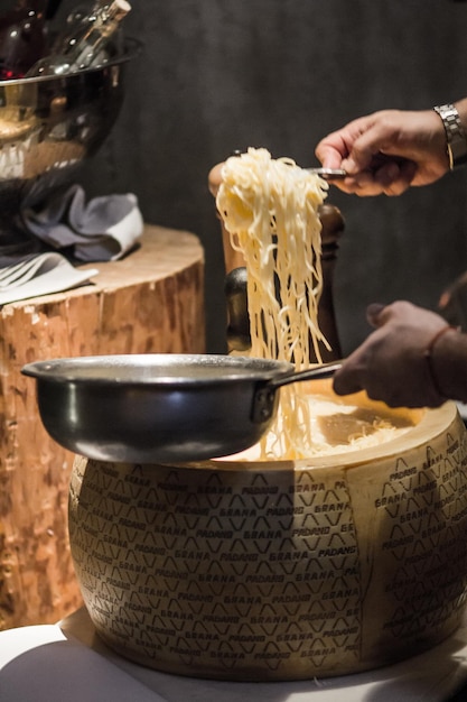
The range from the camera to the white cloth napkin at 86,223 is 2.4 m.
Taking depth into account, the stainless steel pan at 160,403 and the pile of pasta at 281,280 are 0.4 m apart.
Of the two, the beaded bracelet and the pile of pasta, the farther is the pile of pasta.
